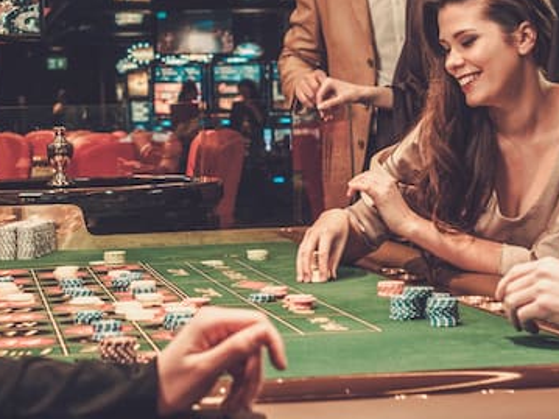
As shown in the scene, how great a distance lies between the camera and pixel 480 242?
8.82 feet

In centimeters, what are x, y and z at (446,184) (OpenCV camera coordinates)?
(46, -7, 295)

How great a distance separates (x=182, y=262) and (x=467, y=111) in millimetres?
897

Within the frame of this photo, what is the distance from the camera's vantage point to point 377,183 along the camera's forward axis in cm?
292

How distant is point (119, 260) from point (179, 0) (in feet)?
51.0

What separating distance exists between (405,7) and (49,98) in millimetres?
20808

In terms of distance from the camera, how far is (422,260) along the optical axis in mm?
2885

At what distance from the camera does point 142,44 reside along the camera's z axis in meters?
22.7

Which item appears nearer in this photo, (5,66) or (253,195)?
(253,195)

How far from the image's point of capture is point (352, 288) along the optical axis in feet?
8.26

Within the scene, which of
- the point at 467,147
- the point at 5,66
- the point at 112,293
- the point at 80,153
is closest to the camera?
the point at 112,293

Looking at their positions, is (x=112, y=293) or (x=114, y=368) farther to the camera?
(x=112, y=293)

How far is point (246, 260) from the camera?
2.99 m

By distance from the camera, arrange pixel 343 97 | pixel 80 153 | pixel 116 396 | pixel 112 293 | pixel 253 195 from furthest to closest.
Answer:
pixel 253 195 → pixel 80 153 → pixel 343 97 → pixel 112 293 → pixel 116 396

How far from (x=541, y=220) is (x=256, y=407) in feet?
5.01

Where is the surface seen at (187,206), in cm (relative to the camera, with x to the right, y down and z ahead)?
(-43, -2, 496)

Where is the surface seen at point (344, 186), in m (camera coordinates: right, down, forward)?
(0.26, -0.09, 4.24)

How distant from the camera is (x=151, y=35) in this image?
72.6ft

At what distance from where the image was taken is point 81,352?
1.83 m

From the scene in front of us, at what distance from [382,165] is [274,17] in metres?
16.4

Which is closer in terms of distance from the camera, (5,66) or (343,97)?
(343,97)

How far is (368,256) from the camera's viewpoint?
3.00 m

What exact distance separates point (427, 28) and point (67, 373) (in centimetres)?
242
